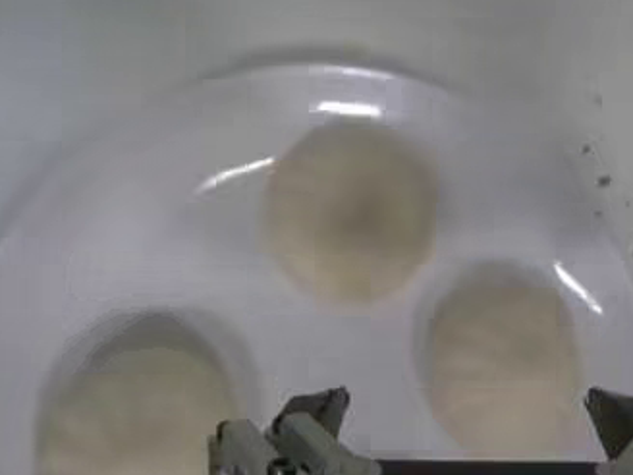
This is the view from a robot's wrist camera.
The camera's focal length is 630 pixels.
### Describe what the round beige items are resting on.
They are resting on a shiny white plate.

### depth of the plate near x=105, y=223
Use m.
0.30 metres

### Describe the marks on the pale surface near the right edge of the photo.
There are a few small dark specks scattered on it.

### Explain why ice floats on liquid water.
Ice floats because it is less dense than liquid water.

### From where this photo was taken, how far away is the point at x=242, y=288 in m?
0.30 metres

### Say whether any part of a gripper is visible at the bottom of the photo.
Yes, it is.

### How far away does the point at x=47, y=64 sit from the point where this was shot in m?
0.31 metres

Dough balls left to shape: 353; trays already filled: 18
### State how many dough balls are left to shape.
353 dough balls

